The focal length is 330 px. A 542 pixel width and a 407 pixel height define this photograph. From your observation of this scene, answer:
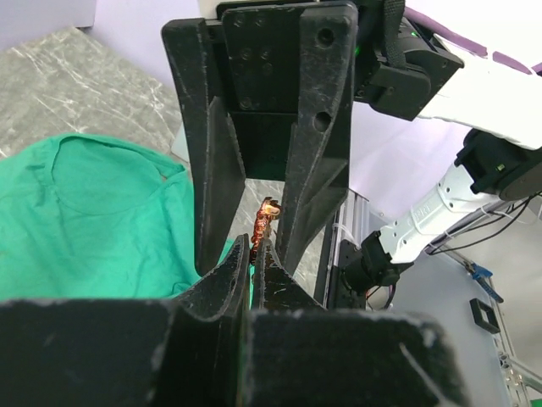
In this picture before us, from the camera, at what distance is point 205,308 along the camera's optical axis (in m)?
0.073

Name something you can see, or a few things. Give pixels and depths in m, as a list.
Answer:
- brooch (264, 222): 0.148 m

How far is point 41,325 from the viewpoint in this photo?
0.033 metres

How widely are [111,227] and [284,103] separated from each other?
0.412 meters

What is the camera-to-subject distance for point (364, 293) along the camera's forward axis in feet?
2.191

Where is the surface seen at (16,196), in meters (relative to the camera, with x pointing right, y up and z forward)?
(-0.338, 0.012, 0.438)

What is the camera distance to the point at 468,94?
28.2cm

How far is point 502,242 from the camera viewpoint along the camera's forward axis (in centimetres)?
98.9

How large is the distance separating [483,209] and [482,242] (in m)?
0.257

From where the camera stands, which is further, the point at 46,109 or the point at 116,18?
the point at 116,18

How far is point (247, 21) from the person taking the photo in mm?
148

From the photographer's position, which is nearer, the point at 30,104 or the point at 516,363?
the point at 30,104

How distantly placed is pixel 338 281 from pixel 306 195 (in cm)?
54.8

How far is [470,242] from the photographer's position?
1.002m

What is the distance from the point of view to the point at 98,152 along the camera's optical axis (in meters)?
0.558

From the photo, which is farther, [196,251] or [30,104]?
[30,104]

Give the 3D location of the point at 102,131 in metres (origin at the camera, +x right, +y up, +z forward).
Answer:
(-0.303, 0.135, 0.597)

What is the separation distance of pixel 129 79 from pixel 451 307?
936 millimetres
